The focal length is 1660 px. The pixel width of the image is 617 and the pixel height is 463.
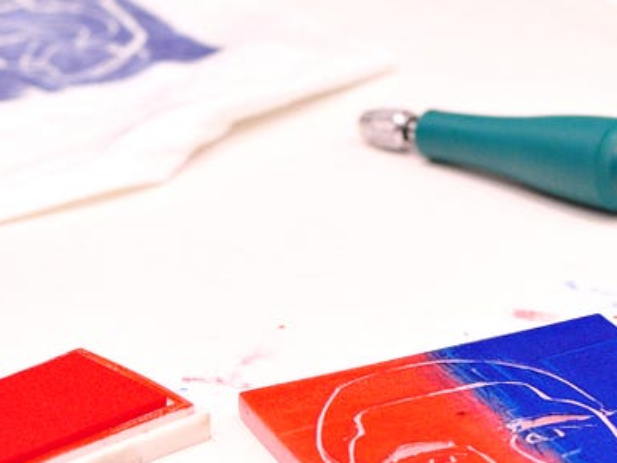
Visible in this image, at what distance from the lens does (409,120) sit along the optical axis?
800 millimetres

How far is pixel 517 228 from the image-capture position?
723 millimetres

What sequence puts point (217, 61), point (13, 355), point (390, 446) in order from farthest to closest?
point (217, 61), point (13, 355), point (390, 446)

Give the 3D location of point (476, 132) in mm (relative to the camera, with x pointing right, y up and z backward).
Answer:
(77, 45, -757)

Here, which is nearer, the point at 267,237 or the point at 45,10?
the point at 267,237

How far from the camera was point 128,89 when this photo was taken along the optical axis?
35.1 inches

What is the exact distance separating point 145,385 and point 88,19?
45cm

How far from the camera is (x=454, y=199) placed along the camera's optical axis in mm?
757

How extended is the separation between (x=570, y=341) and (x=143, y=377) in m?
0.16

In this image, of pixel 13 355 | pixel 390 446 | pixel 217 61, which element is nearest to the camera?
pixel 390 446

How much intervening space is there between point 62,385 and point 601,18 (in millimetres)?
541

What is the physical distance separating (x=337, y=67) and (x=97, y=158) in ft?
0.52

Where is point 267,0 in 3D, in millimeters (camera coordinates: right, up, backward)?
(-24, 139, -1010)

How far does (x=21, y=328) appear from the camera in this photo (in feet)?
2.17

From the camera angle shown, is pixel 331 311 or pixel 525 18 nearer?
pixel 331 311

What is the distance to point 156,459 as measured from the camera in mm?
557

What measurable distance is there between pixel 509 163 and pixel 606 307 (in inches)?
4.7

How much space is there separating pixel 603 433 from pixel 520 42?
460 mm

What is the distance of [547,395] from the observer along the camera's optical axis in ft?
1.87

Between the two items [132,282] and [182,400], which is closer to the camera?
[182,400]

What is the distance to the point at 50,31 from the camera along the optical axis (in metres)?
0.97

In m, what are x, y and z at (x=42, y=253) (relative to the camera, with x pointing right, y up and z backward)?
(-0.11, -0.01, -0.73)

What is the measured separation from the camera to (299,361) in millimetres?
621
